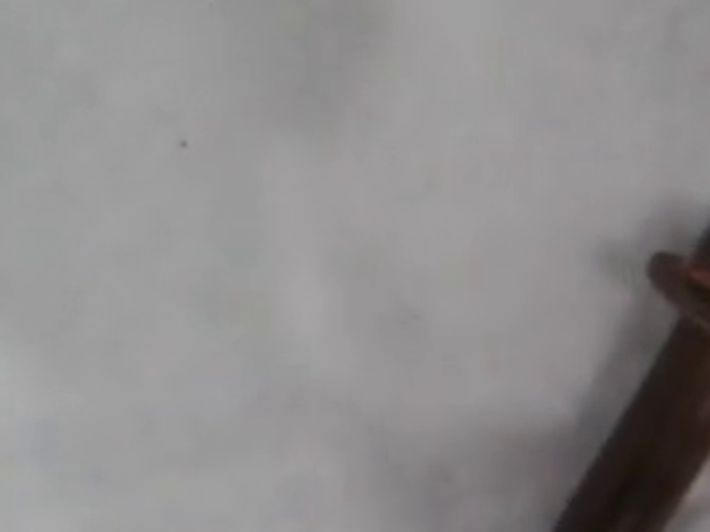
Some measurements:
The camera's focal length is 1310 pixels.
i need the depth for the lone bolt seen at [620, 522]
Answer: 13.9 centimeters
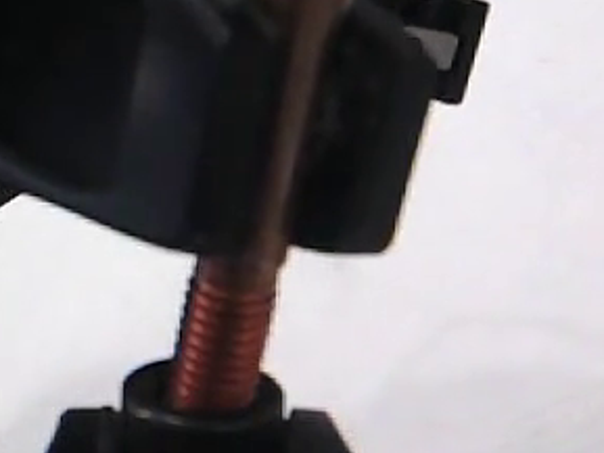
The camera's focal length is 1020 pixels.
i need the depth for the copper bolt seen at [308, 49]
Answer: 9.7 centimeters
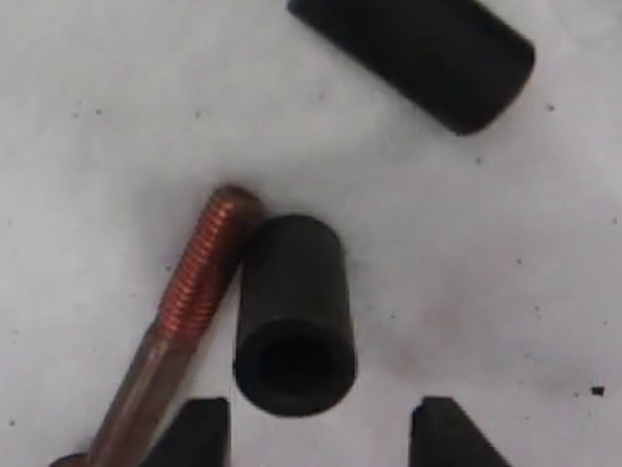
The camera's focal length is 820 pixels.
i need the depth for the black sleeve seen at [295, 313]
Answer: 11.6 centimeters
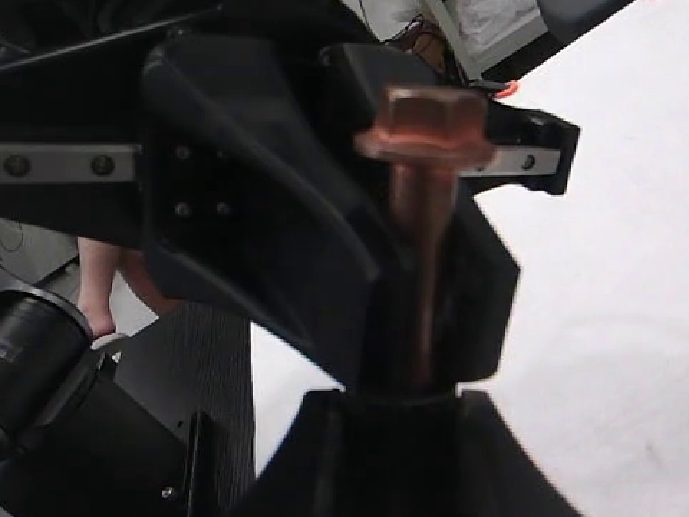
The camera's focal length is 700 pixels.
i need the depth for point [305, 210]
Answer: 11.1 centimeters
